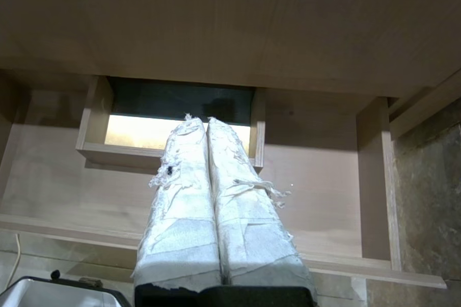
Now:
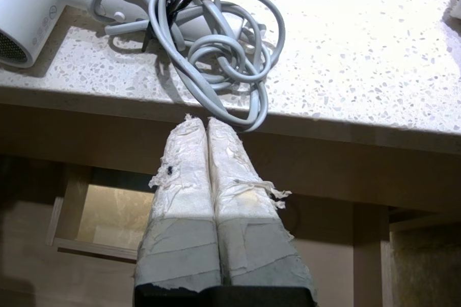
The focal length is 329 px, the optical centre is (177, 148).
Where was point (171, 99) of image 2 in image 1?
out of view
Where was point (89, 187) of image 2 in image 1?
[111, 113]
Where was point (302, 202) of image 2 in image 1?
[308, 116]
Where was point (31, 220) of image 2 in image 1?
[59, 142]
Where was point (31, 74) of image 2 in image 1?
out of view
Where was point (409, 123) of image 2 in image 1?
out of view
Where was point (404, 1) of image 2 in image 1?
out of view
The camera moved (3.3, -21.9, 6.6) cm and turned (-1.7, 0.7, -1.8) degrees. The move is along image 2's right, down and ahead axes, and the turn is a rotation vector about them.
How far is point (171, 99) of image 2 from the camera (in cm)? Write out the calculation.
In image 1: out of view, so can't triangulate
Depth ~ 25.5 cm
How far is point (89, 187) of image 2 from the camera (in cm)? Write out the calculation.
In image 1: (111, 113)
Lens distortion: small
With the camera's turn undone = (111, 113) rotated by (1.7, -0.7, 1.8) degrees = (108, 101)
Shift in y = 101 - 187 = -86 px
Pixels from centre = 101 - 148 = -47 px
Depth = (focal length * move down - pixels from centre * move ahead) / shift = (329 * (-21.9) - (-47) * 6.6) / (-86) = (-7205.1 - (-310.2)) / (-86) = -6894.9 / (-86) = 80.2 cm
